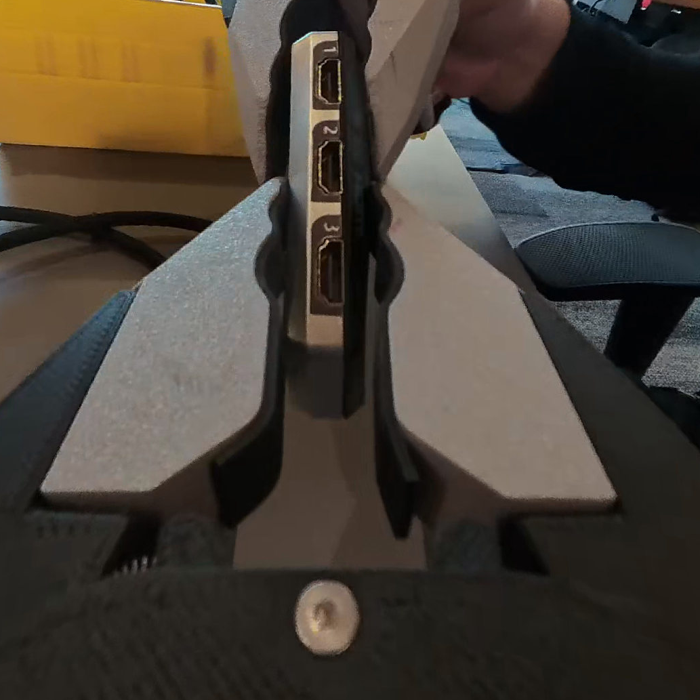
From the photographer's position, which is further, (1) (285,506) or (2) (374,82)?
(1) (285,506)

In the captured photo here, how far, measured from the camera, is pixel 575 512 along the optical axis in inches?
2.70

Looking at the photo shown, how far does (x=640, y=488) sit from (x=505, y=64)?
0.857 ft

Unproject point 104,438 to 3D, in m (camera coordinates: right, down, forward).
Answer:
(-0.031, 0.010, 0.073)

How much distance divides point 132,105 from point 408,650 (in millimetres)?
344

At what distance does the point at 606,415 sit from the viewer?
0.078m

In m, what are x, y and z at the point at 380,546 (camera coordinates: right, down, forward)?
(0.010, 0.061, 0.197)

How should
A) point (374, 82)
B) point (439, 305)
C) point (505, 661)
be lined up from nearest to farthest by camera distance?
point (505, 661) → point (439, 305) → point (374, 82)

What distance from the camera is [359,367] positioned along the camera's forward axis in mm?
126

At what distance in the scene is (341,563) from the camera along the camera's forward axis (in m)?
0.191

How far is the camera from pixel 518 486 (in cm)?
7.0

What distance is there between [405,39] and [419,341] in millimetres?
95

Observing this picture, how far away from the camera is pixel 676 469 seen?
7.3 centimetres

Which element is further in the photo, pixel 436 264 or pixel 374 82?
pixel 374 82

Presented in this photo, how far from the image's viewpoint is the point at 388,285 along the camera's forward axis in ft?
0.339

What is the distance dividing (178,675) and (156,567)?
0.014m

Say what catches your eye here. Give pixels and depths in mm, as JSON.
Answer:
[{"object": "switch", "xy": [319, 204], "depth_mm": 115}]

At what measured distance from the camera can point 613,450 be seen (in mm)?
74
